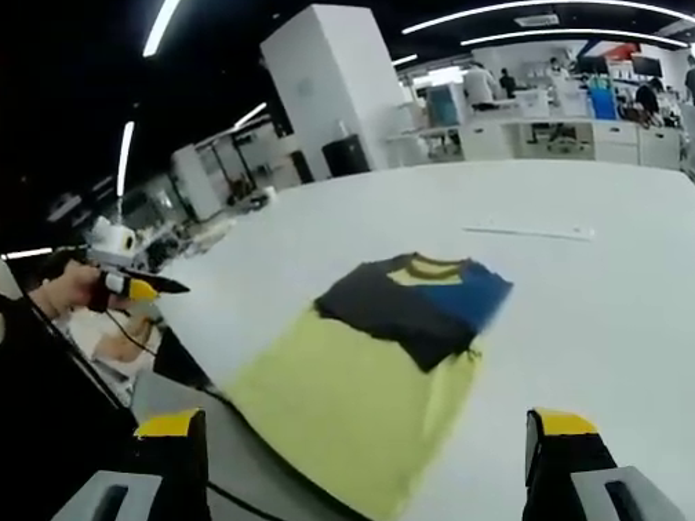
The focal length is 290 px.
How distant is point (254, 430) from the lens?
0.358 meters

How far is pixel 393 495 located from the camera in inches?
8.59

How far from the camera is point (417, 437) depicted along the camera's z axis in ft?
0.887

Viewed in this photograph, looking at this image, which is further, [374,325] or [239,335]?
[239,335]

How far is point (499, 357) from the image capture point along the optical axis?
0.317 metres

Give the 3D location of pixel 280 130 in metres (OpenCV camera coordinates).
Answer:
(-0.909, -1.759, 3.591)

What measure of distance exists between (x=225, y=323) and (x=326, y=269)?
0.929 ft

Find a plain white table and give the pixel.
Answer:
(619, 313)

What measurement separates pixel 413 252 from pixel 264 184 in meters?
5.740

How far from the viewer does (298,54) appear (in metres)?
2.703

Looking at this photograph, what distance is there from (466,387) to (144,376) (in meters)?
0.458

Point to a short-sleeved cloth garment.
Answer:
[371,354]

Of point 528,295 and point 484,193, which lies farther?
point 484,193

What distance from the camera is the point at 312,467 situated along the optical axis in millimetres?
277

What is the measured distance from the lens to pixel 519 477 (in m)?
0.182

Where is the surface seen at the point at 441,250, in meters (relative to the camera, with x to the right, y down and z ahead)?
(0.198, -0.024, 0.593)

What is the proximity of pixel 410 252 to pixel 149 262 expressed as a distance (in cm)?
556.0

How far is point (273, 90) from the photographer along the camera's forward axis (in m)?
3.243

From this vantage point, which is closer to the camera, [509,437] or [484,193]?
[509,437]
